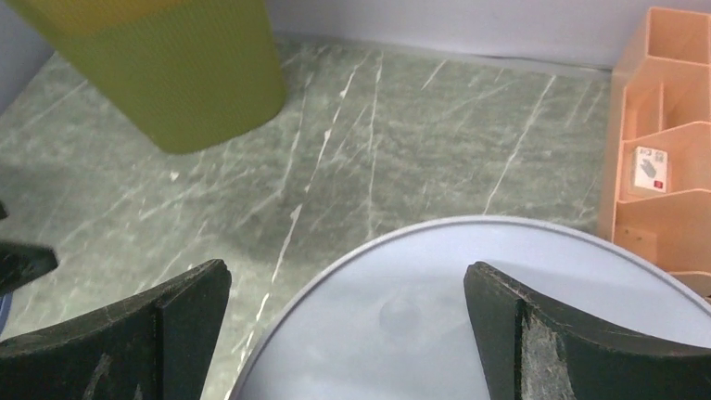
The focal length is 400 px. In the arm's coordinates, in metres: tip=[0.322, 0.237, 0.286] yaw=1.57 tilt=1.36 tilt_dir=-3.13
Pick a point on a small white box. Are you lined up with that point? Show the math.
Small white box: at (650, 158)
Spot straight below the gripper: (348, 277)
Offset right in the picture ≈ 0.293 m
Offset up in the picture ≈ 0.205 m
Picture right, in the arm's axes = (cos(yaw), sin(yaw)) = (cos(1.57), sin(1.57)) = (0.001, 1.000)
Picture up, in the arm's axes = (-sin(yaw), cos(yaw)) = (-1.000, 0.001)
Move = offset right · picture right + offset up · picture up = 0.293 · (0.001, 1.000) + 0.205 · (-1.000, 0.001) = (-0.205, 0.293) m
Target = tip + move = (0.322, 0.237) + (-0.205, 0.293) = (0.117, 0.530) m
Length of the move = √((-0.205)² + 0.293²) = 0.358 m
Lined up (within 0.02 m)? 0.358 ≥ 0.02, so no
